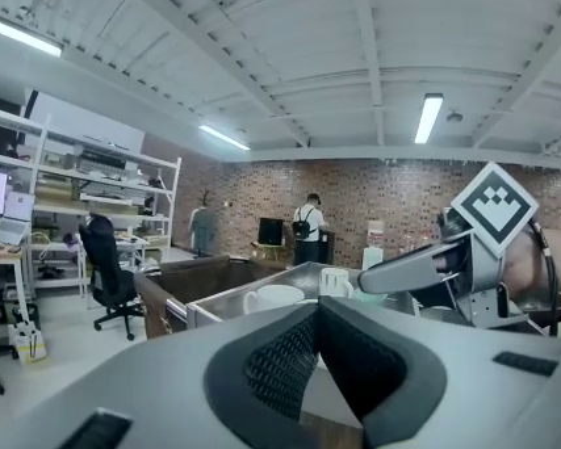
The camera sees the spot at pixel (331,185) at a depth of 353 centimetres.
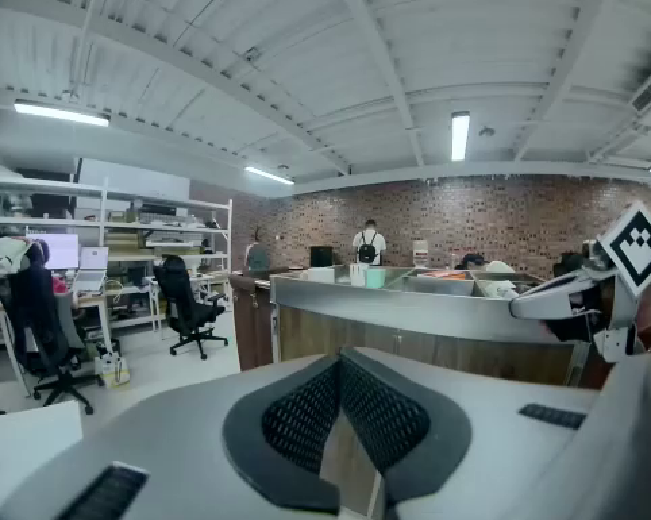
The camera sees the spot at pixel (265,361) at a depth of 68 centimetres.
